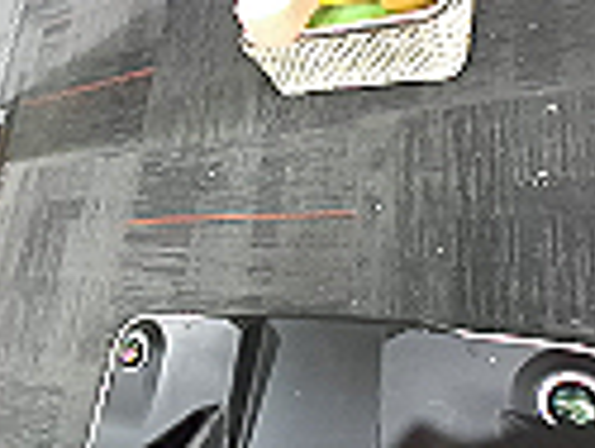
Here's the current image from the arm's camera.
**Question:** I'm trying to figure out if pixel (x=235, y=374) or pixel (x=83, y=202) is closer to the camera. Which?
**Answer:** Pixel (x=235, y=374)

**Question:** the depth at pixel (x=378, y=102)? (Unit: cm)
**Answer:** Around 84.2cm

**Question:** Is it pixel (x=92, y=278) or pixel (x=525, y=140) that's closer to the camera?
**Answer:** Pixel (x=525, y=140)

**Question:** How far back from the lens is pixel (x=73, y=197)? (Unit: cm)
**Answer:** Around 120.4cm

**Question:** Give the depth of pixel (x=54, y=269) relative to the camera. (Unit: cm)
**Answer:** Around 115.9cm

